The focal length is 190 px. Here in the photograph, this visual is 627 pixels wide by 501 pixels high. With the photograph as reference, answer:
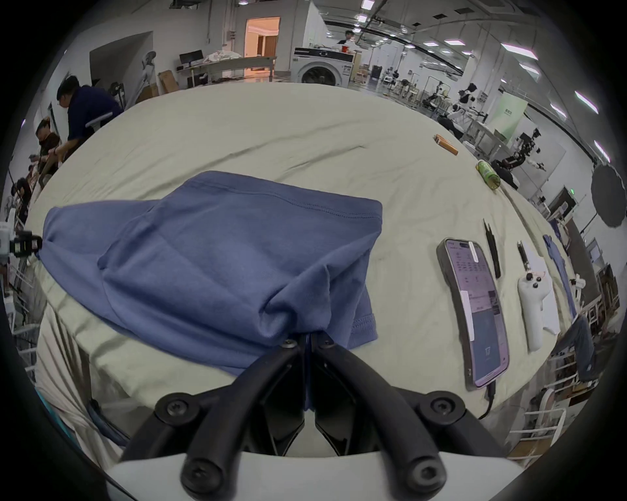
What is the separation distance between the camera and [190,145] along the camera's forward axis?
246 mm

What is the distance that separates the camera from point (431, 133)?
1.605ft

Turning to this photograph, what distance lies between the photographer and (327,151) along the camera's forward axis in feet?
0.850

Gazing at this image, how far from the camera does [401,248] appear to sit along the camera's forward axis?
178mm

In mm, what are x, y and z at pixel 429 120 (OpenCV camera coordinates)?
(605, -684, 683)

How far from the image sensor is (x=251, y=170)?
8.53 inches

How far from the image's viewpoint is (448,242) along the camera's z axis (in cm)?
17.7

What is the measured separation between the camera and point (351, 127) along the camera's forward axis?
339 mm

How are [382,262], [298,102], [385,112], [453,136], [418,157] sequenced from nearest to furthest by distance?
[382,262]
[418,157]
[298,102]
[385,112]
[453,136]

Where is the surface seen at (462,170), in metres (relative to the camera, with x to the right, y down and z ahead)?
(0.393, -0.213, 0.356)

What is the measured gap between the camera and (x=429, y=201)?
0.233m

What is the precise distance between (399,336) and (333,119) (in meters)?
0.434

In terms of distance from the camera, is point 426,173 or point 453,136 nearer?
point 426,173

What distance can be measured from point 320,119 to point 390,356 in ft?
1.418

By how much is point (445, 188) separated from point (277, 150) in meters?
0.293

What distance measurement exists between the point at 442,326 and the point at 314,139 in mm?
319

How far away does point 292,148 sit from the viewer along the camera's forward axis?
0.254m

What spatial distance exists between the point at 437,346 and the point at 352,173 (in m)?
0.227

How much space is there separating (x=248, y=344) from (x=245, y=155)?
24.5 cm

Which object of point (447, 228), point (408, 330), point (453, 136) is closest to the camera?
point (408, 330)

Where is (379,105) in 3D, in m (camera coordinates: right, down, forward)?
(0.271, -0.596, 0.572)

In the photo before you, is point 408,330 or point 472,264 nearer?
point 408,330

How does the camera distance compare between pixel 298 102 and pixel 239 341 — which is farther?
pixel 298 102
